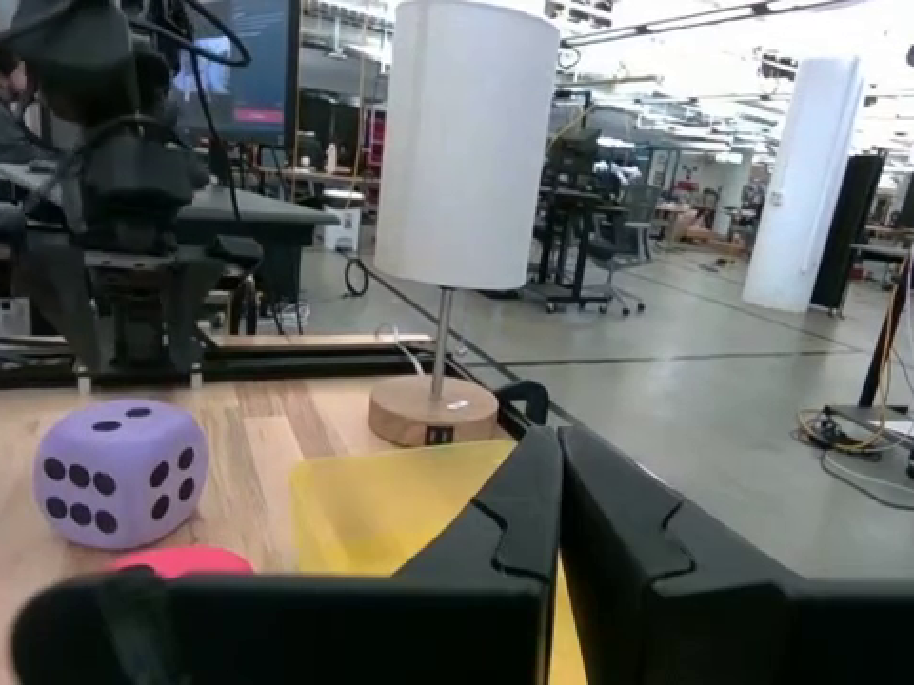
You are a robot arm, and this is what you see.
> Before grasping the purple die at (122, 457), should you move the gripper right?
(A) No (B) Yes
A
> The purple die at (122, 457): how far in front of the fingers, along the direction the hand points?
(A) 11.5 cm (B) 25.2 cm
B
